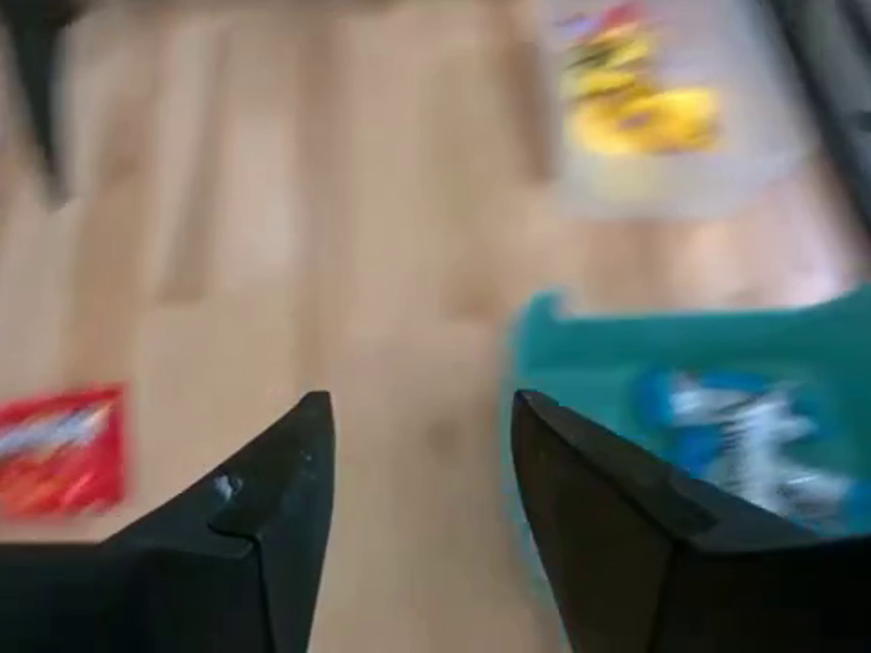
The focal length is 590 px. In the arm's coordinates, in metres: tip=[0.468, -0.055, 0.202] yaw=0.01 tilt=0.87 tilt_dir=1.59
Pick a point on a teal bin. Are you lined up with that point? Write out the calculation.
Teal bin: at (748, 436)
Spot straight below the gripper: (409, 569)
Gap right in the image ≈ 0.170 m
Gap up in the image ≈ 0.059 m
Image right, in the arm's axes = (cos(yaw), sin(yaw)) = (cos(0.01), sin(0.01)) = (1.000, 0.010)
Image up, in the arm's axes = (-sin(yaw), cos(yaw)) = (-0.010, 1.000)
Move = gap right × image right + gap up × image up = 0.170 × (1.000, 0.010) + 0.059 × (-0.010, 1.000) = (0.169, 0.061) m
Target = tip + move = (0.468, -0.055) + (0.169, 0.061) = (0.637, 0.006) m
Distance to move = √(0.169² + 0.061²) = 0.180 m
Lined up (within 0.02 m)? 0.180 ≥ 0.02, so no
